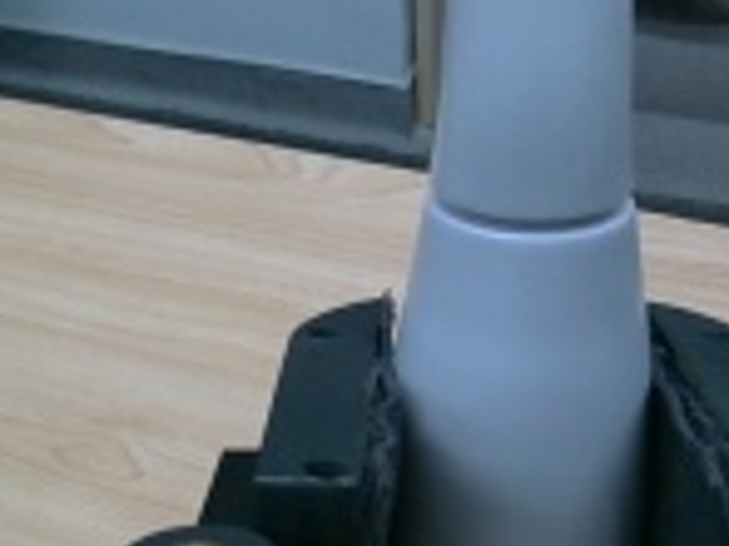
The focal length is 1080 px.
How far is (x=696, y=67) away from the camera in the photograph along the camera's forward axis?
1665 mm

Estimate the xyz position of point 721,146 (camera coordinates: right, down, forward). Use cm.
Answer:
(50.4, -17.7, 150.0)

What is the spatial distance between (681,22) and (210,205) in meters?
1.499

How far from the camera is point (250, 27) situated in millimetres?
1547

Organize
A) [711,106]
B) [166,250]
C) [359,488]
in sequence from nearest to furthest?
1. [359,488]
2. [166,250]
3. [711,106]

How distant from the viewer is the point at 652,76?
5.399 ft

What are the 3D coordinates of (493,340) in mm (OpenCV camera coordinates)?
(10, 5, 85)

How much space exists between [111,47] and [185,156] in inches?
48.44

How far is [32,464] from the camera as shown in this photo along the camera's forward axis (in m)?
0.348

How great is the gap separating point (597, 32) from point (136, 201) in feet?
1.294

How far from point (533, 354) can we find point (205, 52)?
156.4cm

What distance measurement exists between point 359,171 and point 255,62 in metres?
1.149

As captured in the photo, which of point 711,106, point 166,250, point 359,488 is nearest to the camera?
point 359,488

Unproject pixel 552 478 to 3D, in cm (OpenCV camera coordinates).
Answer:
(1.6, 1.7, 8.7)

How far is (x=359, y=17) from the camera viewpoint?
4.846ft

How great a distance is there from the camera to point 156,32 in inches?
63.14

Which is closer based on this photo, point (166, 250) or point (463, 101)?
point (463, 101)

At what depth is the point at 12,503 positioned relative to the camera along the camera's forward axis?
335 millimetres

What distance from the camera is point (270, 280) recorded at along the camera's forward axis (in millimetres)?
414

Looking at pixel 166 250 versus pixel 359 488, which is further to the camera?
pixel 166 250

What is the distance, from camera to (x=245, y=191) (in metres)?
0.460

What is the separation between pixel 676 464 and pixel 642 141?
4.894 ft
